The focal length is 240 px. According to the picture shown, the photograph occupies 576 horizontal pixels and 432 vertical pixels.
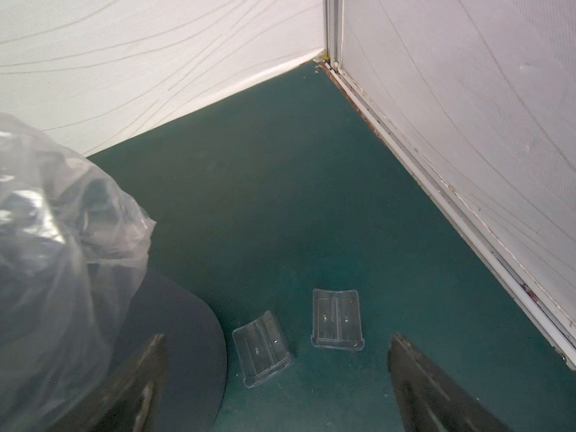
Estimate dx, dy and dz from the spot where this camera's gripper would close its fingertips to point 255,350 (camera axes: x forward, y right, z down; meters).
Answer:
(0.208, -0.036, 0.107)

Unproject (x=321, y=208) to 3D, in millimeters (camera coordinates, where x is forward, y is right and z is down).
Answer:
(393, 53, -11)

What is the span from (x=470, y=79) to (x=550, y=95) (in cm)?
8.8

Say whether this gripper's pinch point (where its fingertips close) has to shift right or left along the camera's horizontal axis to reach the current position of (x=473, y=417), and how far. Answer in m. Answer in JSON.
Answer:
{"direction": "right", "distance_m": 0.050}

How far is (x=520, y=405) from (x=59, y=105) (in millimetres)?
813

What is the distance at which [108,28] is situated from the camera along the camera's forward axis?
40.4cm

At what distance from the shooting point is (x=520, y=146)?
290 millimetres

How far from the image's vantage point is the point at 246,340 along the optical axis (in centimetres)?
30.6

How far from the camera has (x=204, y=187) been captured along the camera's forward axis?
44.7cm

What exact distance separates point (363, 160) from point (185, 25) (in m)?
0.409

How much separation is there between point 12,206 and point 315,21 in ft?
2.025

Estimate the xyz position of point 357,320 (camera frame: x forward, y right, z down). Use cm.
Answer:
(29.9, 8.3, 11.7)

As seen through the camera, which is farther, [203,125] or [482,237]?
[203,125]

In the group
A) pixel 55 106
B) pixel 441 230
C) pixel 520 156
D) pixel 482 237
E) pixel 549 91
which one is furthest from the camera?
pixel 55 106

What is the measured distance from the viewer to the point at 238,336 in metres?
0.305

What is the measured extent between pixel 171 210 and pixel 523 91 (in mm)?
502

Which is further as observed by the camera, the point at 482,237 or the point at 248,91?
the point at 248,91

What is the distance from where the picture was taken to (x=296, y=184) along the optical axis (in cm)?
42.1

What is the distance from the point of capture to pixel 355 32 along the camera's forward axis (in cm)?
49.7

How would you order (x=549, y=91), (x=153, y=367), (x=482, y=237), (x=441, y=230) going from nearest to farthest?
1. (x=153, y=367)
2. (x=549, y=91)
3. (x=441, y=230)
4. (x=482, y=237)

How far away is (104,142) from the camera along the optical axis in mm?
543

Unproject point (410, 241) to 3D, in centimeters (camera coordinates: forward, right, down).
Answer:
(35.0, 17.0, 3.2)

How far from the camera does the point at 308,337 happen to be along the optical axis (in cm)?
31.2

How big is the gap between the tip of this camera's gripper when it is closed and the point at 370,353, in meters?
0.247

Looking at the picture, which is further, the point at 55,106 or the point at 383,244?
the point at 55,106

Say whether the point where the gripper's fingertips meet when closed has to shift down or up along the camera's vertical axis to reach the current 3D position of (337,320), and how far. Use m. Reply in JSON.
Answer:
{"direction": "down", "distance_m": 0.070}

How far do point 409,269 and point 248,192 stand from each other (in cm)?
27.1
